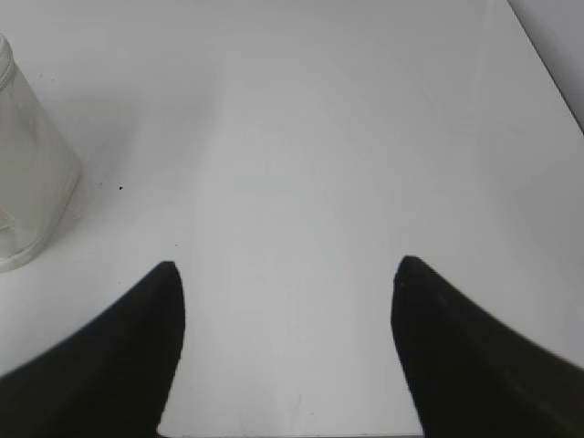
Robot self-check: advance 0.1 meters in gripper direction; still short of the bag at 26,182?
yep
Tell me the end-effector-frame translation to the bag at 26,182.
left 7.7 inches / down 2.2 inches / forward 8.9 inches
